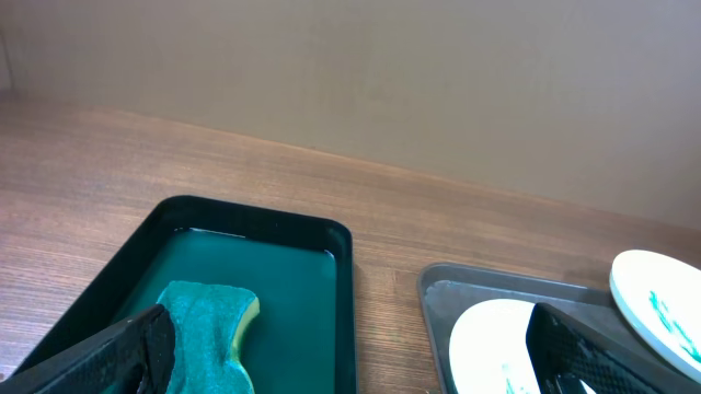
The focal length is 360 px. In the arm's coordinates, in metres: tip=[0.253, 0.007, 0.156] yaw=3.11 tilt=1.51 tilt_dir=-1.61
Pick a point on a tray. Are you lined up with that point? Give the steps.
Tray: pixel (208, 241)
Spot straight below the gripper: below the picture
Error right in the picture ~ -0.109 m
Error up in the picture ~ 0.217 m
Picture right, in the arm's axes = (cos(yaw), sin(yaw)) = (cos(3.11), sin(3.11)) = (-1.000, 0.032)
Picture up, in the arm's axes = (-sin(yaw), cos(yaw)) = (-0.032, -1.000)
Move = error right * picture right + error up * picture up = -0.109 * (-1.000, 0.032) + 0.217 * (-0.032, -1.000) = (0.102, -0.220) m
Goal = tip + move = (0.253, 0.007) + (0.102, -0.220) = (0.355, -0.213) m
Length of the move = sqrt(0.102**2 + (-0.220)**2) = 0.242 m
Lined up (within 0.02 m)? 0.242 >= 0.02, so no
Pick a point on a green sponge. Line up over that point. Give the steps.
Green sponge: pixel (213, 310)
Spot straight below the gripper: below the picture
Error right in the picture ~ -0.070 m
Error up in the picture ~ 0.111 m
Picture right, in the arm's axes = (cos(yaw), sin(yaw)) = (cos(3.11), sin(3.11)) = (-1.000, 0.032)
Picture up, in the arm's axes = (-sin(yaw), cos(yaw)) = (-0.032, -1.000)
Move = error right * picture right + error up * picture up = -0.070 * (-1.000, 0.032) + 0.111 * (-0.032, -1.000) = (0.066, -0.113) m
Goal = tip + move = (0.253, 0.007) + (0.066, -0.113) = (0.319, -0.106) m
Length of the move = sqrt(0.066**2 + (-0.113)**2) = 0.131 m
Already lined up (within 0.02 m)? 0.131 >= 0.02, so no
